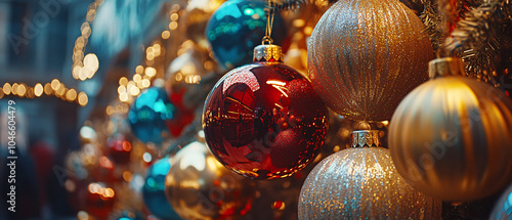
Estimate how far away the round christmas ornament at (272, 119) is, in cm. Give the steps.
Edges: (224, 75), (305, 167)
Actual size ~ 11.6 cm
Size in the image = sqrt((305 - 224)**2 + (167 - 75)**2) = 123 px
Focal length ~ 470 px
Depth = focal length * actual size / size in the image = 470 * 11.6 / 123 = 44.3 cm
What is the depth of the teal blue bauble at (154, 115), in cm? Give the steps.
Edges: (154, 86), (154, 143)
Actual size ~ 11.7 cm
Size in the image = 143 - 86 = 57 px
Depth = focal length * actual size / size in the image = 470 * 11.7 / 57 = 96.5 cm
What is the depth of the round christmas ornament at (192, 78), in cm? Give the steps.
Edges: (207, 51), (172, 103)
Actual size ~ 11.8 cm
Size in the image = sqrt((207 - 172)**2 + (103 - 51)**2) = 63 px
Depth = focal length * actual size / size in the image = 470 * 11.8 / 63 = 88.0 cm
